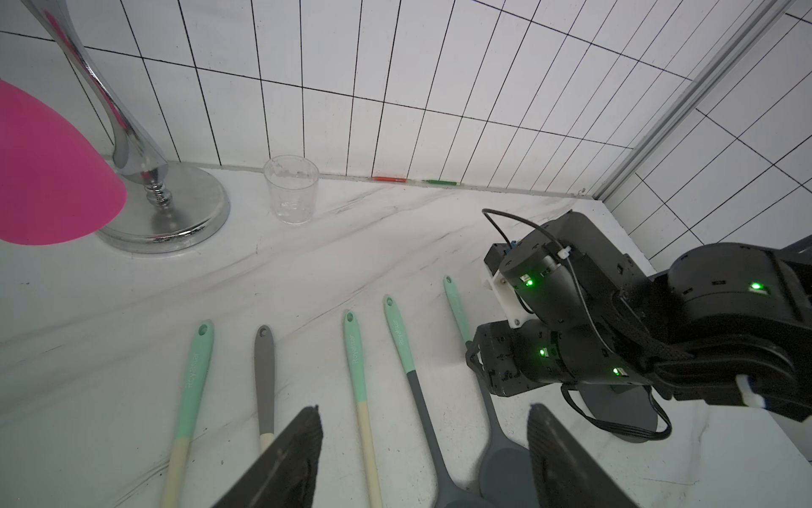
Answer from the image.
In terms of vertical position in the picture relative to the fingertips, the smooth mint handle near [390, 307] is further up.
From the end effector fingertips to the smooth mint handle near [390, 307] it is 0.313 metres.
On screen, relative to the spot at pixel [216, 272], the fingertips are lower.
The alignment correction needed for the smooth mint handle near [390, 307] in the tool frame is 0.041 metres to the left and 0.157 metres down.
